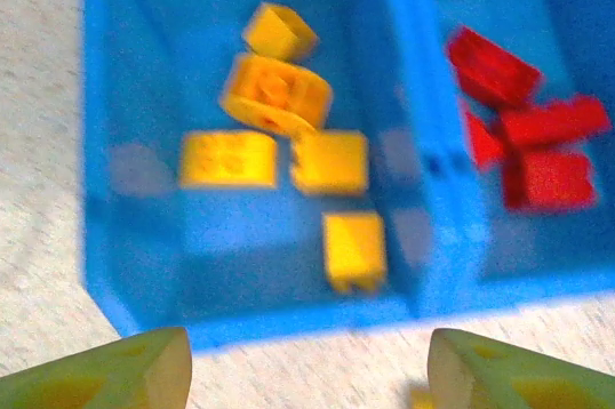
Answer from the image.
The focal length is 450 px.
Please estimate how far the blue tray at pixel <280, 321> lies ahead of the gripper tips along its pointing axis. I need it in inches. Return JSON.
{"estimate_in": 3.9}
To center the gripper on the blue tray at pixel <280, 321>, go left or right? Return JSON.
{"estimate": "left"}
